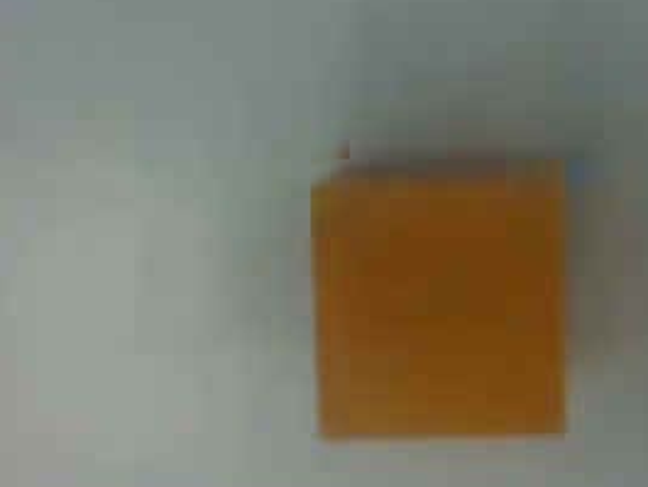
40 cm: is point 419,260 farther than that from the camera? Write 1 for yes and 0 for no.
0
Point 143,77 from point 419,260, distance? A rough figure will do.
7 cm
What's the z-distance of point 143,77 from the camera? A rough figure will do.
28 cm
Give me the range from the camera to point 157,446. A rough figure will do.
28 cm
In this picture, how far from the camera is point 541,260? A rough figure will do.
24 cm
